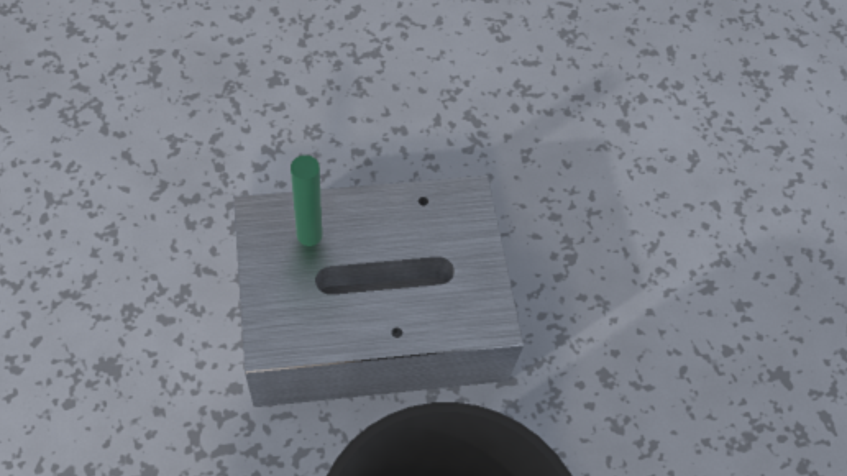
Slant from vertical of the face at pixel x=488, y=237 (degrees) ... 90
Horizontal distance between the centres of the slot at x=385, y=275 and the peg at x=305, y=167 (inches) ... 1.3
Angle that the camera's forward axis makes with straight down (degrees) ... 31
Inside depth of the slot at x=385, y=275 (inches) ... 0.7
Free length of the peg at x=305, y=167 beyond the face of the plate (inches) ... 1.8
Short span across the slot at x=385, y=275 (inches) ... 0.5
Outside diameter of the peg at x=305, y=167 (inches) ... 0.4
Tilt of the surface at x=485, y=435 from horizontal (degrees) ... 90
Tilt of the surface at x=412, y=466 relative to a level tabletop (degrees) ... 90
